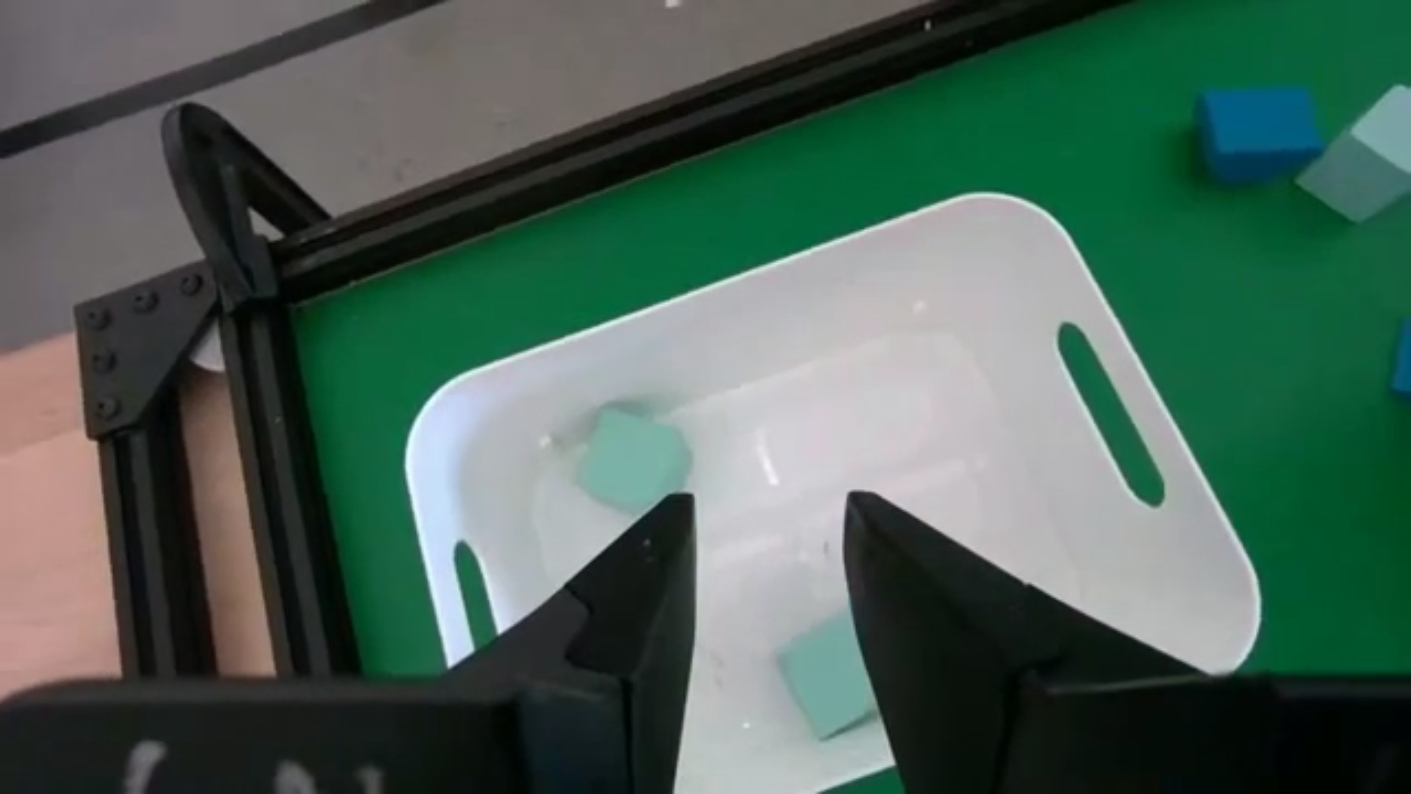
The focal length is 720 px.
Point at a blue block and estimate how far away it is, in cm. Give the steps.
Location: (1262, 142)
Opposite edges: (1257, 90), (1264, 180)
Apparent size = sqrt((1264 - 1257)**2 + (180 - 90)**2) = 90 px
Physical size ~ 3.4 cm
Distance = focal length * physical size / apparent size = 720 * 3.4 / 90 = 27.2 cm
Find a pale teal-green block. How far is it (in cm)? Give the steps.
Location: (821, 660)
Opposite edges: (810, 630), (852, 724)
Apparent size = sqrt((852 - 810)**2 + (724 - 630)**2) = 103 px
Physical size ~ 3.3 cm
Distance = focal length * physical size / apparent size = 720 * 3.3 / 103 = 23.1 cm
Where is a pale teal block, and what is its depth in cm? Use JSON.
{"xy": [1359, 175], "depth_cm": 26.3}
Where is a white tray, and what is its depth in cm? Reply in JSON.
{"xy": [849, 371], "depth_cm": 28.1}
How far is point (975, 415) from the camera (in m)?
0.27
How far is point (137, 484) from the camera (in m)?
0.29
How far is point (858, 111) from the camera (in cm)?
31.2
